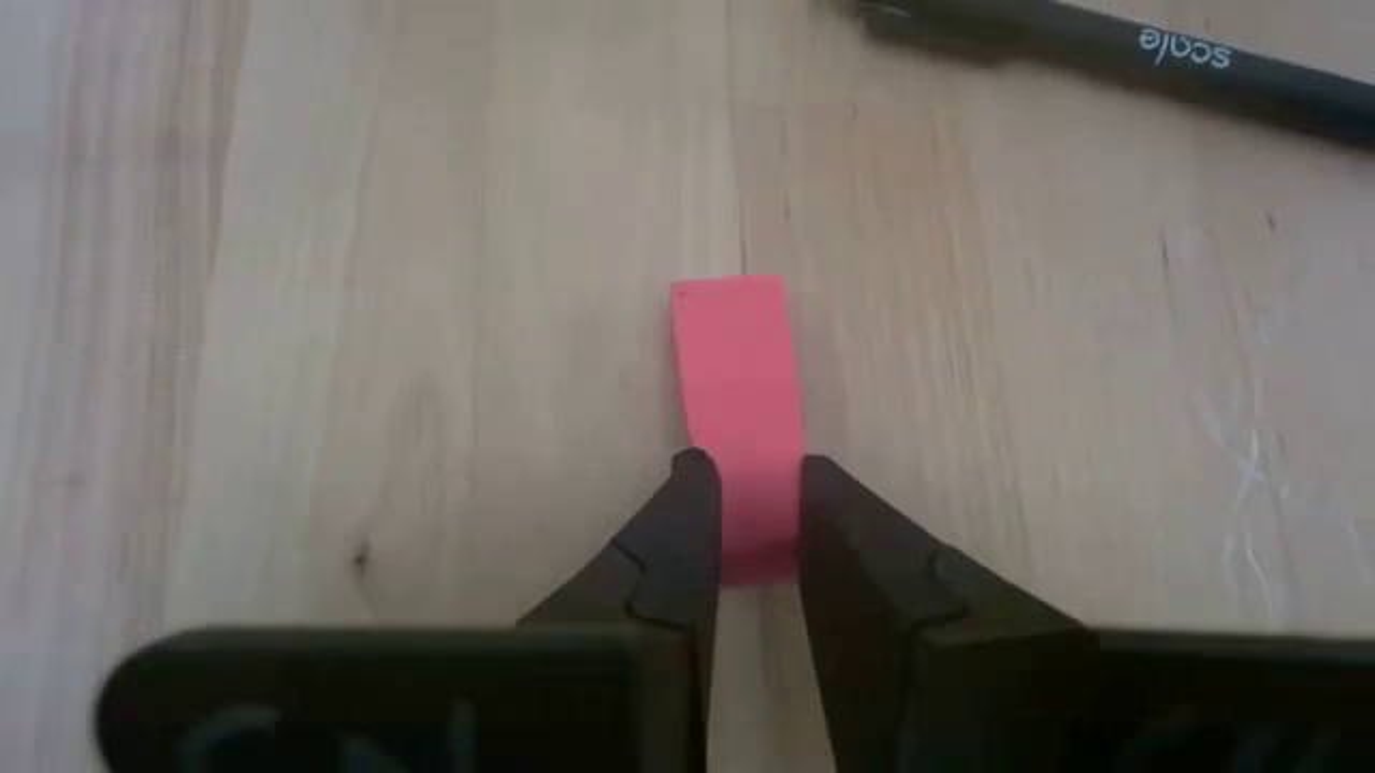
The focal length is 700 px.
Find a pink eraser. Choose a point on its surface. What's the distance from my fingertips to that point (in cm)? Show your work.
Where the fingertips would meet: at (752, 503), depth ≈ 10.9 cm
Pink eraser: at (733, 336), depth ≈ 11.5 cm
Forward = object depth - fingertip depth = 11.5 - 10.9 = 0.6 cm
Right of the fingertips ≈ -0.2 cm
Down from the fingertips ≈ -2.7 cm
Distance = √(forward² + right² + down²) = √(0.6² + (-0.2)² + (-2.7)²) = 2.8 cm
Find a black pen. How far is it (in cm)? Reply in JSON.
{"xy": [1139, 54], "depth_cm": 13.4}
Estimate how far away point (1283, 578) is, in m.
0.119
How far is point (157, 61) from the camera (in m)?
0.130
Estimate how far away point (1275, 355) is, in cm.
13.0
